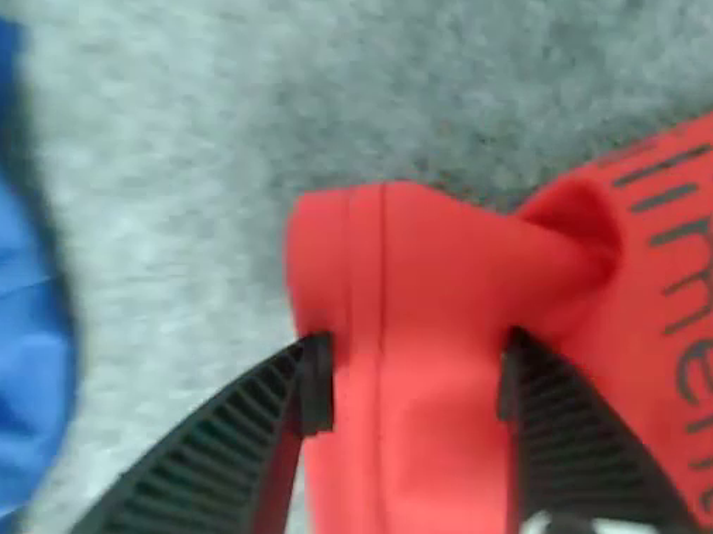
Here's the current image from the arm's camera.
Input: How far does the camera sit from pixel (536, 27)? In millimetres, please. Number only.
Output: 121
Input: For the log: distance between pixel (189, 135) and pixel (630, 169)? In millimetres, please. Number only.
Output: 87
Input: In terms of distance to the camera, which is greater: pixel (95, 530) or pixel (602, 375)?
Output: pixel (602, 375)
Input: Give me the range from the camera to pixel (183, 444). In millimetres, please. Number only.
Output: 97
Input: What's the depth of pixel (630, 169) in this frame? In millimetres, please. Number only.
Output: 115
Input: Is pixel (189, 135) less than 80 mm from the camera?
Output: No.
